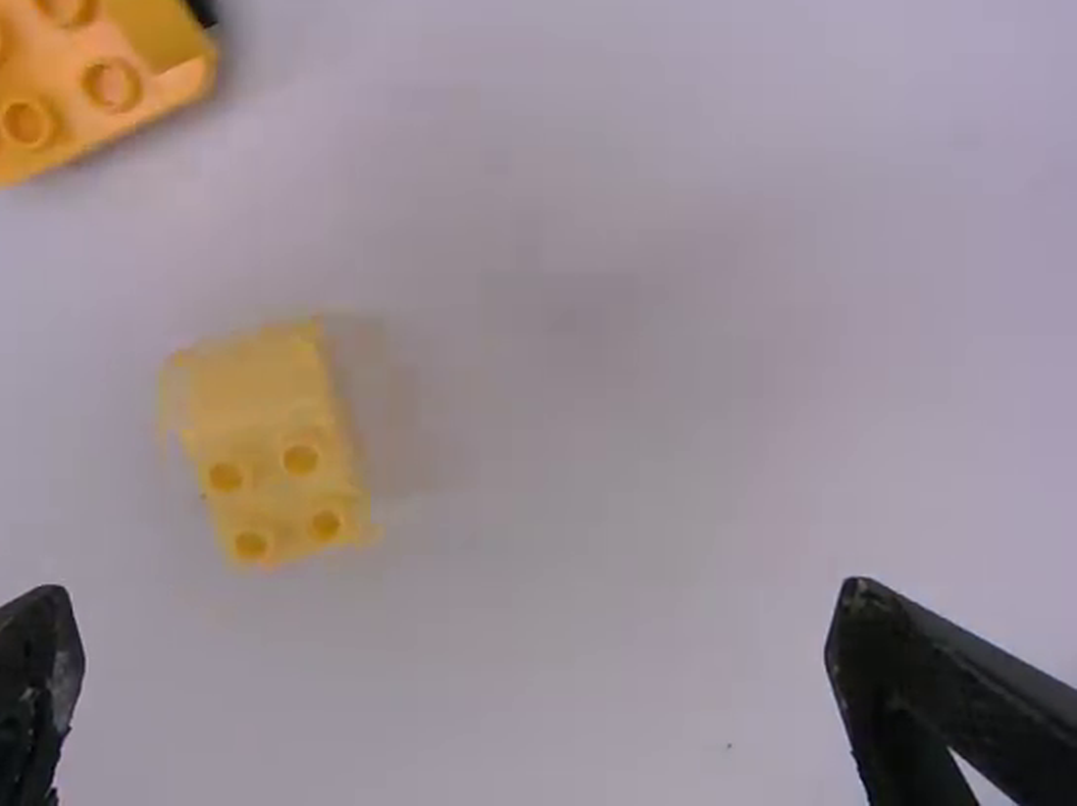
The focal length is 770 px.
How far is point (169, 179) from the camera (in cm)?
16.3
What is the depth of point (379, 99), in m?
0.162
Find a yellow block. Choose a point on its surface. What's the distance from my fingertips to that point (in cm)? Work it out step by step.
Where the fingertips would meet: at (457, 626), depth ≈ 9.5 cm
Yellow block: at (275, 455), depth ≈ 16.0 cm
Ahead = object depth - fingertip depth = 16.0 - 9.5 = 6.5 cm
Right of the fingertips ≈ -3.7 cm
Down from the fingertips ≈ -1.2 cm
Straight-line distance = sqrt(ahead^2 + right^2 + down^2) = sqrt(6.5^2 + (-3.7)^2 + (-1.2)^2) = 7.6 cm
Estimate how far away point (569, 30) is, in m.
0.161
